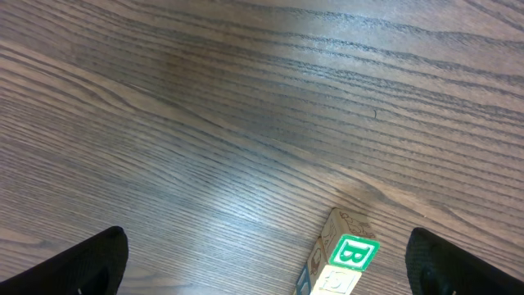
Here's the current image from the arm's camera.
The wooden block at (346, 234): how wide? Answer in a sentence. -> I'd say 1.7 inches.
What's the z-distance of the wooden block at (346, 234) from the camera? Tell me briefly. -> Somewhere near 7.3 inches.
